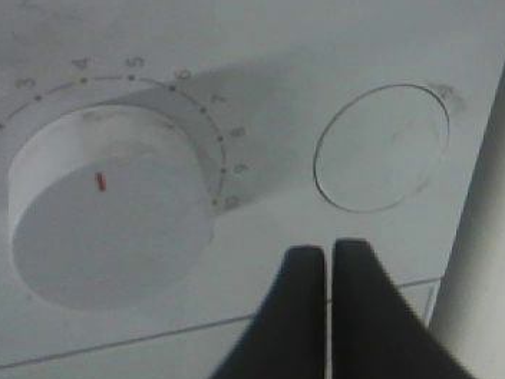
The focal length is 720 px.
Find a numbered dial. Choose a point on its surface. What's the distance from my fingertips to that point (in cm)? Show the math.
Where the fingertips would meet: pixel (314, 295), depth ≈ 12.0 cm
Numbered dial: pixel (109, 198), depth ≈ 12.5 cm
Ahead = object depth - fingertip depth = 12.5 - 12.0 = 0.5 cm
Right of the fingertips ≈ -3.6 cm
Down from the fingertips ≈ -1.6 cm
Distance = sqrt(ahead^2 + right^2 + down^2) = sqrt(0.5^2 + (-3.6)^2 + (-1.6)^2) = 4.0 cm
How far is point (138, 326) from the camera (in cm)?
16.5
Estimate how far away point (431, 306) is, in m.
0.199
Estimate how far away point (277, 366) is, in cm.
7.9
